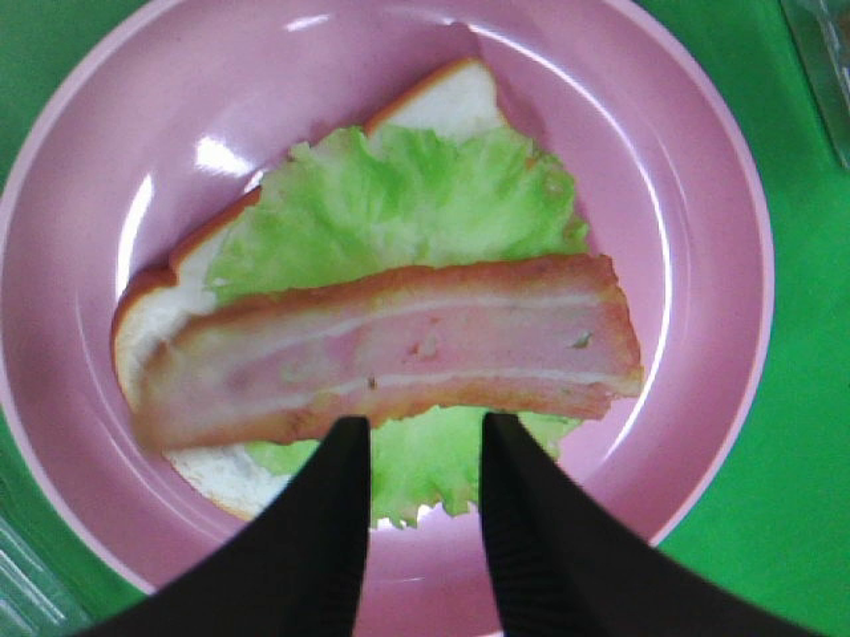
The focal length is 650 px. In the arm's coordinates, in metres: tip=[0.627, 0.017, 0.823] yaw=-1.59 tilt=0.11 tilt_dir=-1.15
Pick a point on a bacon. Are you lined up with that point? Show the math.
Bacon: at (400, 351)
Spot straight below the gripper: (396, 341)
Gap right in the picture ≈ 0.001 m
Gap up in the picture ≈ -0.003 m
Picture right, in the arm's axes = (cos(yaw), sin(yaw)) = (cos(-1.59), sin(-1.59)) = (-0.019, -1.000)
Picture up, in the arm's axes = (-sin(yaw), cos(yaw)) = (1.000, -0.019)
Move = gap right × picture right + gap up × picture up = 0.001 × (-0.019, -1.000) + (-0.003) × (1.000, -0.019) = (-0.003, -0.001) m
Goal = tip + move = (0.627, 0.017) + (-0.003, -0.001) = (0.624, 0.016) m
Length of the move = √((-0.003)² + (-0.001)²) = 0.003 m
Lined up (within 0.02 m)? 0.003 < 0.02, so yes
